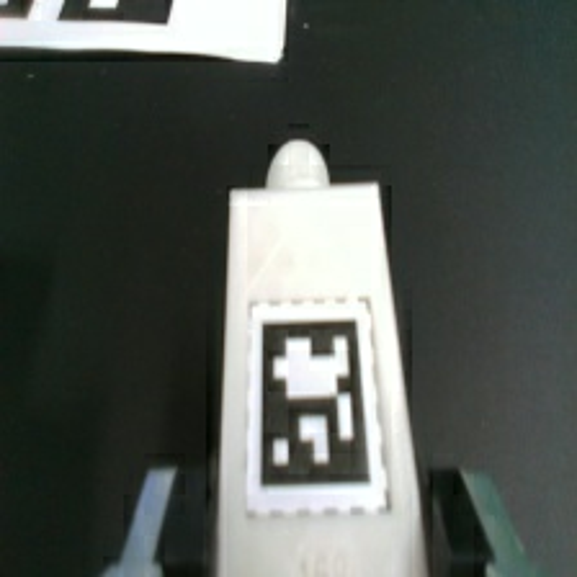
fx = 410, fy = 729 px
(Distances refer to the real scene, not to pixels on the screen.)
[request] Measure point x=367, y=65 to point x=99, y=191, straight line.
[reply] 10.4 cm
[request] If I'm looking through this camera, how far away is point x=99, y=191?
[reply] 14.0 cm
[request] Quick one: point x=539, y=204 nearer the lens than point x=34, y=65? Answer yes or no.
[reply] yes
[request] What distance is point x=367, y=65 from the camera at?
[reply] 16.4 cm
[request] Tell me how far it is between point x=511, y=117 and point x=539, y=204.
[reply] 2.5 cm
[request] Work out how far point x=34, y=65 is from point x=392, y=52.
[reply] 14.4 cm
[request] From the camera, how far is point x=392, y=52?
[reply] 16.7 cm
